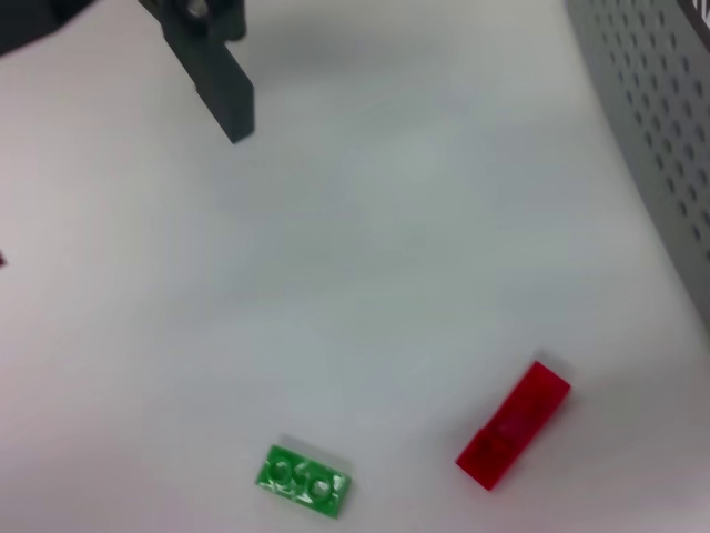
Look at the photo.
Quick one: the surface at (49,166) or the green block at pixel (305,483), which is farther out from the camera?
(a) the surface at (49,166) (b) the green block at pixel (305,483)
(a)
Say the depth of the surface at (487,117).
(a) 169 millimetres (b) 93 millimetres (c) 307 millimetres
(c)
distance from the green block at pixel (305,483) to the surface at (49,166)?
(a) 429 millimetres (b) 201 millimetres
(b)
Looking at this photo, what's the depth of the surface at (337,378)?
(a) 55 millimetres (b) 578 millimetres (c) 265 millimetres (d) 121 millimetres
(c)
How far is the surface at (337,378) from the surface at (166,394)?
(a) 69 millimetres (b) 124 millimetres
(a)
